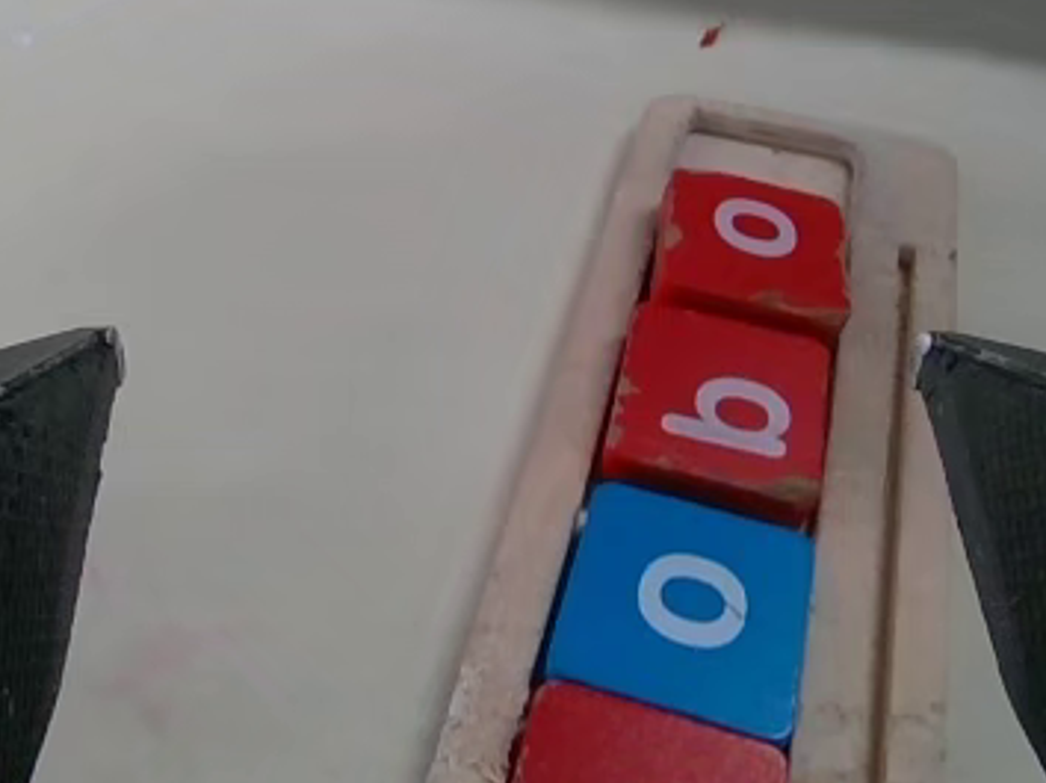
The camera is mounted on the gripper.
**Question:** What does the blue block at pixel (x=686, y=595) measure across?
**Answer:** Maybe 3.0 centimeters.

